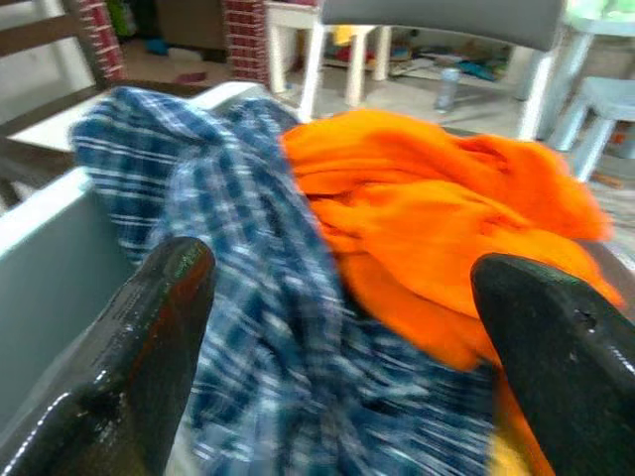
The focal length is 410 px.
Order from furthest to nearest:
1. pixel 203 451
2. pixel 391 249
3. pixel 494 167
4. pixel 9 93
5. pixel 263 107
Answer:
pixel 9 93
pixel 263 107
pixel 494 167
pixel 391 249
pixel 203 451

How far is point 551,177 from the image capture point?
0.224 meters

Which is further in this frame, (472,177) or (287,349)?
(472,177)

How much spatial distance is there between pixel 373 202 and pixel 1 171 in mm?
854

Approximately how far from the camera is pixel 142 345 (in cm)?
6.1

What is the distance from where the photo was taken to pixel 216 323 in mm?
178

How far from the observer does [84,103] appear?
88.5cm

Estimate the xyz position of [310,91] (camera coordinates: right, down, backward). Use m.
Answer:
(-0.022, -0.301, -0.817)

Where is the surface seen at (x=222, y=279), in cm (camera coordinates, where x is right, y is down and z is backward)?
(-4.4, 1.8, -18.2)

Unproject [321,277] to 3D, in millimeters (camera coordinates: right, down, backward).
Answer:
(1, 17, -179)

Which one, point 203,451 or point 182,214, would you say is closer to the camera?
point 203,451

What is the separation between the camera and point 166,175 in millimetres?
258

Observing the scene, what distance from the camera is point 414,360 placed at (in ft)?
0.659

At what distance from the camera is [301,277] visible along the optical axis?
0.178m

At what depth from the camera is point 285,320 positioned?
17.1 centimetres

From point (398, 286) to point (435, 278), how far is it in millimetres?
19

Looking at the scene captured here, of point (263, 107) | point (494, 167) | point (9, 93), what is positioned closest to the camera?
point (494, 167)

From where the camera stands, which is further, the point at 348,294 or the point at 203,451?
the point at 348,294

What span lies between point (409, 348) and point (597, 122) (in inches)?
60.21

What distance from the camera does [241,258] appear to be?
0.182 meters

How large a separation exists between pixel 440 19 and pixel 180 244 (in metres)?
0.817

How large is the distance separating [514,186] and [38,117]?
95.6 centimetres

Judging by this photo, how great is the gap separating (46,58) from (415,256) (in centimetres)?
114.4
